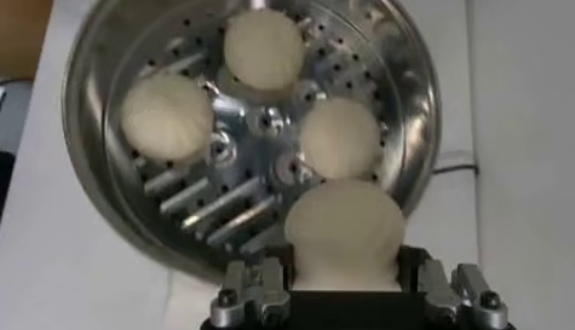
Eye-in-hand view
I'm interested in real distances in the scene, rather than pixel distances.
The spot at (502,243) and the spot at (484,299) are 38.8 cm apart.
Between the spot at (510,25) and the spot at (1,41), the distance is 138.8 cm.
In this image, the depth of the spot at (502,243) is roughly 47.7 cm.
The spot at (280,111) sits 38.7 cm from the camera.
The range from the camera to the spot at (29,169) is 50.1 cm.
Between the spot at (280,111) and the spot at (534,108), the distance is 30.6 cm.
In this photo, of the spot at (1,41) and the spot at (484,299), the more distant one is the spot at (1,41).
